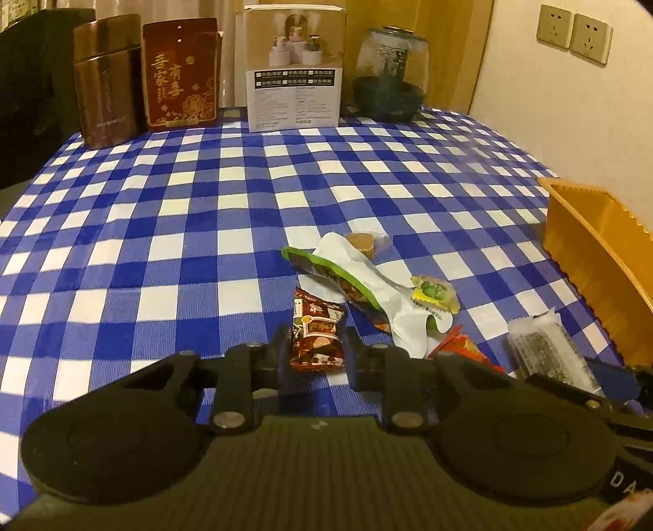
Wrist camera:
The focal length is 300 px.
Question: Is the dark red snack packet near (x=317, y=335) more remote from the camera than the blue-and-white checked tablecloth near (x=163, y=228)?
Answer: no

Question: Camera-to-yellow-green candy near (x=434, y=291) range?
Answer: about 6.9 inches

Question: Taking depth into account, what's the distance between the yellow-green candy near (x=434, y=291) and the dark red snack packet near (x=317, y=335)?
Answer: about 3.1 inches

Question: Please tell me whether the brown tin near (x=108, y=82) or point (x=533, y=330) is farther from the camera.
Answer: the brown tin near (x=108, y=82)

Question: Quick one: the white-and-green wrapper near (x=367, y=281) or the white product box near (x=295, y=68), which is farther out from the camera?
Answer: the white product box

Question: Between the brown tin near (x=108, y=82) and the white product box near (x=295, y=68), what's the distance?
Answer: about 10.3 inches

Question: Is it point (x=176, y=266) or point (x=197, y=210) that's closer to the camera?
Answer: point (x=176, y=266)

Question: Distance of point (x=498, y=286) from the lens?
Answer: about 8.4 inches

